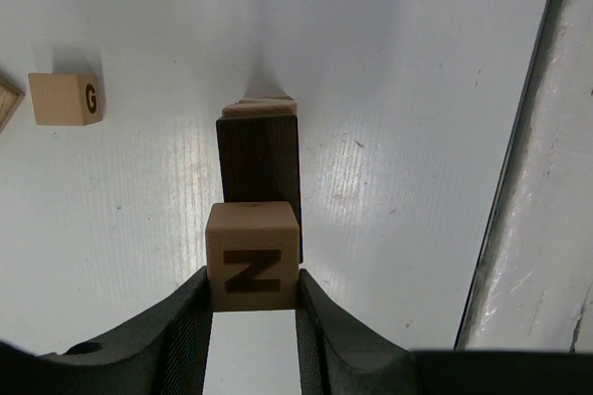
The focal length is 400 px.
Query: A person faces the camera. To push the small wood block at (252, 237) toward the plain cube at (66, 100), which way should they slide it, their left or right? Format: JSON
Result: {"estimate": "right"}
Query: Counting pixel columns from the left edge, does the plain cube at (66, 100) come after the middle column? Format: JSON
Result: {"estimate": "no"}
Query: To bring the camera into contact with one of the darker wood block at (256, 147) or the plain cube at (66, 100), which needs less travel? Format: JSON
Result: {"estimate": "the darker wood block"}
